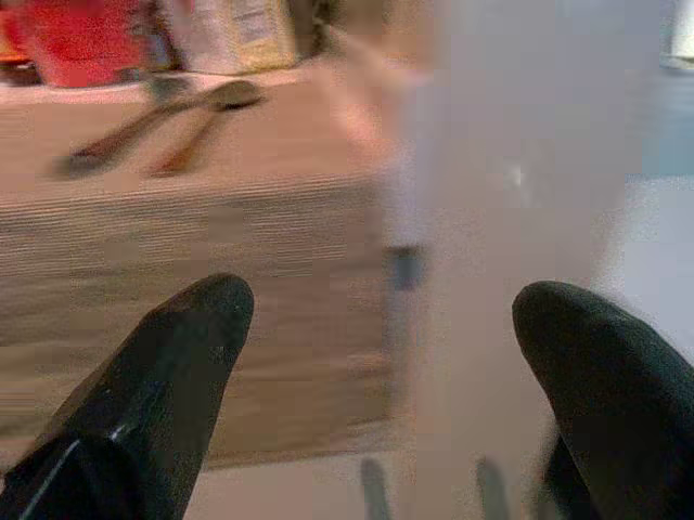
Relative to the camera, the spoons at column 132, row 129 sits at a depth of 24.1 centimetres.
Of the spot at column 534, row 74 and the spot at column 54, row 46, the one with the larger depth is the spot at column 54, row 46.
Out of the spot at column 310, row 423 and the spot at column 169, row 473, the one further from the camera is the spot at column 310, row 423.
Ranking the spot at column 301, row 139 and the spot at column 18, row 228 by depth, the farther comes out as the spot at column 301, row 139.
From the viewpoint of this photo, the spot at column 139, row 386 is 6.2 centimetres away.
